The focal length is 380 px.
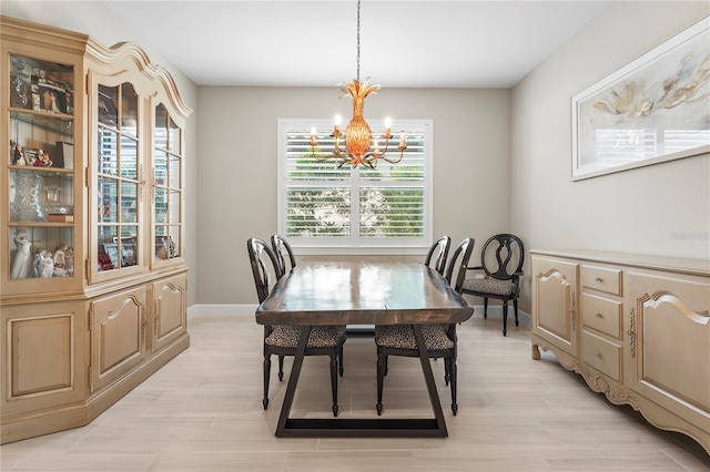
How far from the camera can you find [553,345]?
2.75 metres

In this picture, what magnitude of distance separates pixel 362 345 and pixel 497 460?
1.78m

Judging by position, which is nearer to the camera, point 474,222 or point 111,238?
point 111,238

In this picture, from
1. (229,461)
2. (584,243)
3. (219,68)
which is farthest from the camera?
(219,68)

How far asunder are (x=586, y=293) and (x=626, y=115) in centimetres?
130

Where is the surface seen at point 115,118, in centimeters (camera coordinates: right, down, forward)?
(-151, -74, 240)

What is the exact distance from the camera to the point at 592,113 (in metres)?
3.02

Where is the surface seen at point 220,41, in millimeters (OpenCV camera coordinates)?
(-1205, -1741, 3408)

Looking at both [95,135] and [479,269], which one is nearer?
[95,135]

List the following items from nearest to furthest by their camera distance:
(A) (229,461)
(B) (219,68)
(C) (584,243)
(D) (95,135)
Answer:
(A) (229,461), (D) (95,135), (C) (584,243), (B) (219,68)

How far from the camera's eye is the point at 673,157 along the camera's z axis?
2.23 meters

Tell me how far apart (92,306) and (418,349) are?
70.4 inches

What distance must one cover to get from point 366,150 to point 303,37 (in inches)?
55.5

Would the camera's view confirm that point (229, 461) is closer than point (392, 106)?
Yes

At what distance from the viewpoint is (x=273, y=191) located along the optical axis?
177 inches

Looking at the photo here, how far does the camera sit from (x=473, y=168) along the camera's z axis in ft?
14.9

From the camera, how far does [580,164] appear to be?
10.4ft

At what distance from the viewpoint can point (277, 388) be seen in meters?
2.50

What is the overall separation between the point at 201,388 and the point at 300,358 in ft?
3.37

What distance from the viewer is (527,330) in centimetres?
390

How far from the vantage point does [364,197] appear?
4.56 metres

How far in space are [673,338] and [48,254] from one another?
3131 millimetres

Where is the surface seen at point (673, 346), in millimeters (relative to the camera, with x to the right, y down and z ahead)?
(1459, 505, 1744)
